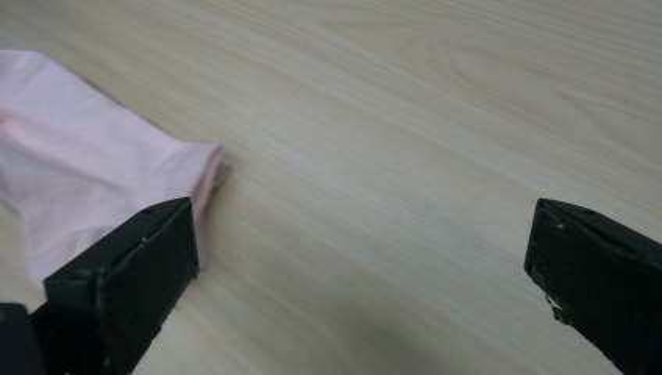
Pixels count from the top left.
How far are the sock at x=86, y=180 and pixel x=244, y=77 from each other? Report lengths in inches.
4.3
How far back from the lens is the sock at x=86, y=180? Report lengths in inches.
7.5
Which of the two, pixel x=191, y=191 or pixel x=605, y=263, is further from the camera?
pixel x=191, y=191
